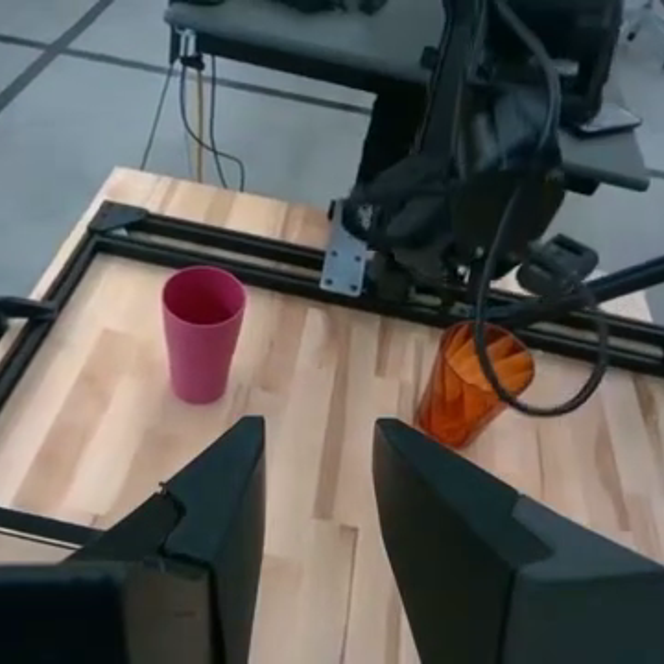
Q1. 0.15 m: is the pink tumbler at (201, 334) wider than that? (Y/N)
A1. N

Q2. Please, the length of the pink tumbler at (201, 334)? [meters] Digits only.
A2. 0.143

